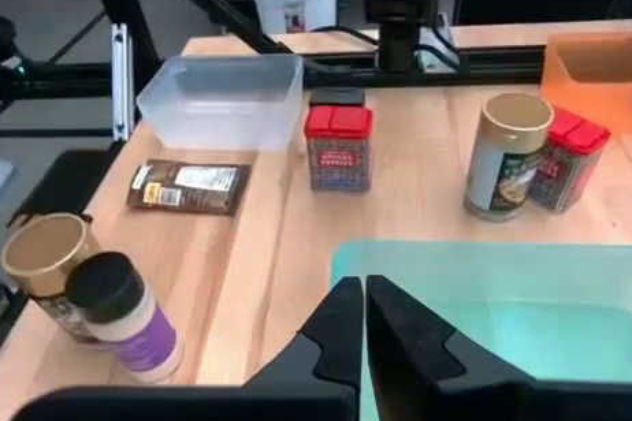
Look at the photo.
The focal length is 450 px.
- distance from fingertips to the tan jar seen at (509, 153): 31.0 cm
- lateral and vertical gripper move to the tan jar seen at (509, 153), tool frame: right by 14.8 cm; down by 2.5 cm
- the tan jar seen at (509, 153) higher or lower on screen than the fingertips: higher
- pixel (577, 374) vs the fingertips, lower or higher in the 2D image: lower
